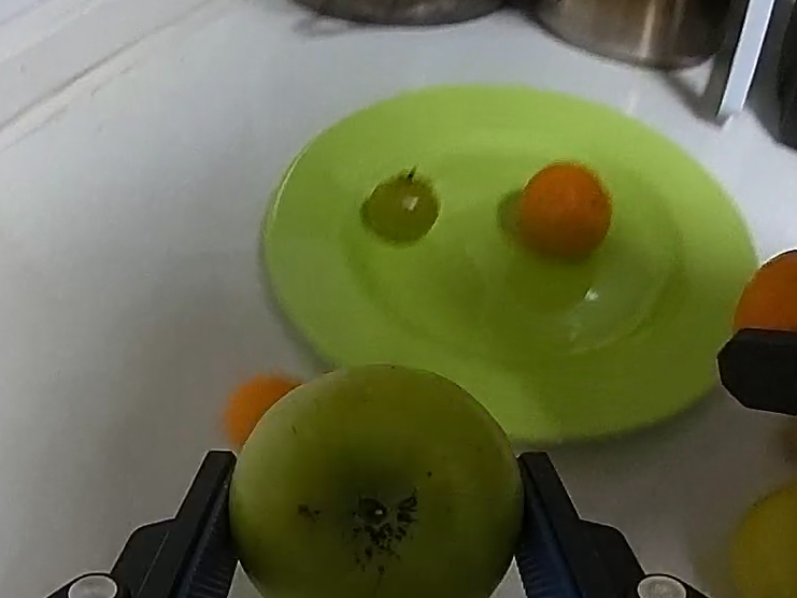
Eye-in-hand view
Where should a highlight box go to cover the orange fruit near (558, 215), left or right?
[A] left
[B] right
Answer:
B
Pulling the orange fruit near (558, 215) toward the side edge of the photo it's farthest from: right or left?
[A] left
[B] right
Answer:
A
